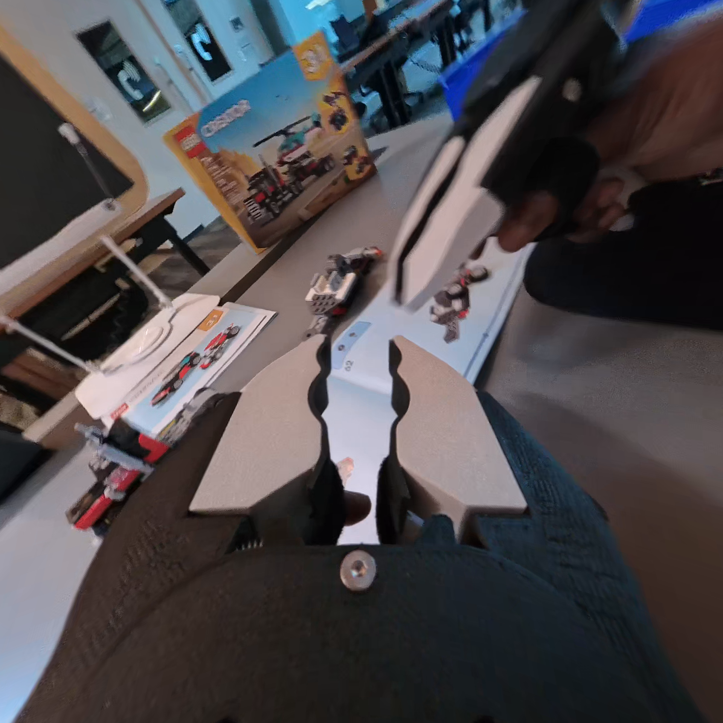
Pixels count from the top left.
Of the pair the box seen at (273,164) and the grey half-built chassis seen at (336,285), the one farther out is the box.
Seen from the camera, of the spot at (555,92) and the spot at (131,403) the further one is the spot at (131,403).
Between the spot at (334,321) and the spot at (281,462), the lens is nearest to the spot at (281,462).
Comparing how far the spot at (469,427) and the spot at (130,295) are from the camera, the farther is the spot at (130,295).
The distance from the camera to the spot at (519,492) is 6.5 centimetres.
The vector from the grey half-built chassis seen at (336,285) to the spot at (334,321) has a length of 3.6 centimetres.
